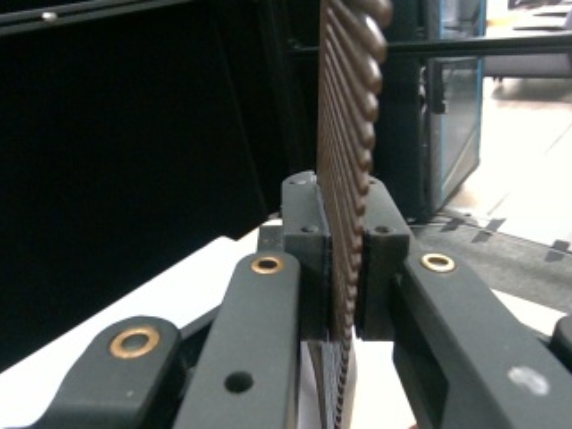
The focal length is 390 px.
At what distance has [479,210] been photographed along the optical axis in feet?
5.719

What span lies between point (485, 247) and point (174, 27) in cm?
136.8

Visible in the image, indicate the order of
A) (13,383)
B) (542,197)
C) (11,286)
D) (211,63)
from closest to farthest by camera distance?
(13,383) → (11,286) → (211,63) → (542,197)

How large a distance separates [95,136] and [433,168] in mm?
1198

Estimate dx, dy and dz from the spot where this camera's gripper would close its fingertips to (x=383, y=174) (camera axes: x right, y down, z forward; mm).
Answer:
(362, -161, 1365)

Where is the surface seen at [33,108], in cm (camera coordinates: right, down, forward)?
(-62.3, -26.3, 97.9)

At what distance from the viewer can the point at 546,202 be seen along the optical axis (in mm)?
1695

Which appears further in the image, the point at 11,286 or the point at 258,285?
the point at 11,286

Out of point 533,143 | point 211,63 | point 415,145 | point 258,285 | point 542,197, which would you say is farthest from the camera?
point 533,143

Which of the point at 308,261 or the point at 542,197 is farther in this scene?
the point at 542,197

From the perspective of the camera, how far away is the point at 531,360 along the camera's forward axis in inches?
1.98

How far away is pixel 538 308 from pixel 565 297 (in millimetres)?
1073

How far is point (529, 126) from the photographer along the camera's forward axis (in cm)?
246.2

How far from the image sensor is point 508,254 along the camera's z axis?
4.777 feet

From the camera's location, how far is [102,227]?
3.831ft

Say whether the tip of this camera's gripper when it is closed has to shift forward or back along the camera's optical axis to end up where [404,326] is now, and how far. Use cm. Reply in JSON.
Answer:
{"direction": "back", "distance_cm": 3.8}

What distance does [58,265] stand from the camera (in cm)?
112.0

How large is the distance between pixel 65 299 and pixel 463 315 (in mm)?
1306

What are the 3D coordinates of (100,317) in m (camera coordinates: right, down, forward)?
(-0.227, 0.127, 0.486)

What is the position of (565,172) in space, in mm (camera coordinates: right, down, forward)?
(1400, -210, 1872)

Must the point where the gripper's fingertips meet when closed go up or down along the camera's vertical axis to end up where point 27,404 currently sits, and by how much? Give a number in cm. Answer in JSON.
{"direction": "down", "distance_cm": 18.1}

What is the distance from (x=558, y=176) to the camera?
1.864 m

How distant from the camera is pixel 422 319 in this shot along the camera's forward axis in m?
0.065

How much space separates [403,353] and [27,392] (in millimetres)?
462

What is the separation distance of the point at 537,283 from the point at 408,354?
4.951 ft

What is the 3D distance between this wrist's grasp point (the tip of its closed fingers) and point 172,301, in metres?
0.417
